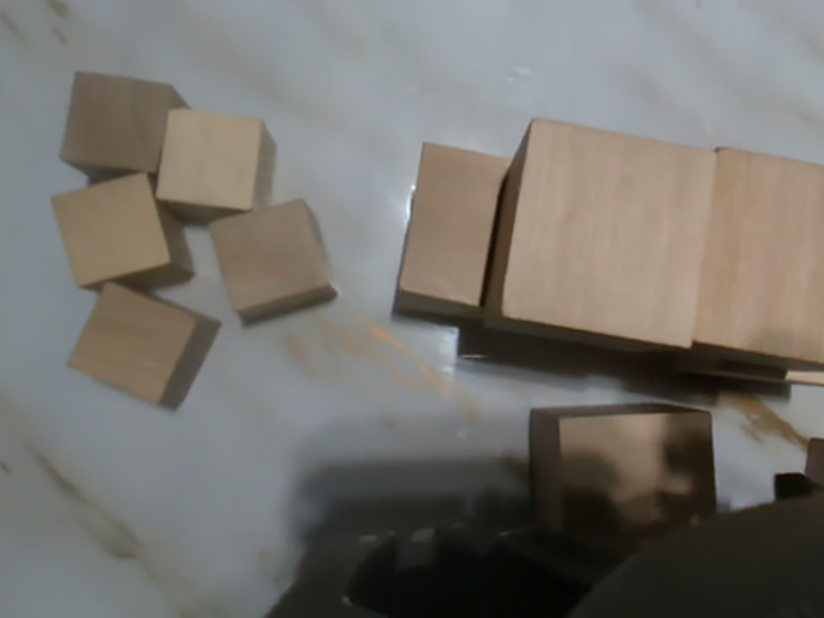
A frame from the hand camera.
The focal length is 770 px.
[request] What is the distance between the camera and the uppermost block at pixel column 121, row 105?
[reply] Close to 9.6 in.
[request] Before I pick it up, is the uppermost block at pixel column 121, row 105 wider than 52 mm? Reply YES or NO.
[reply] NO
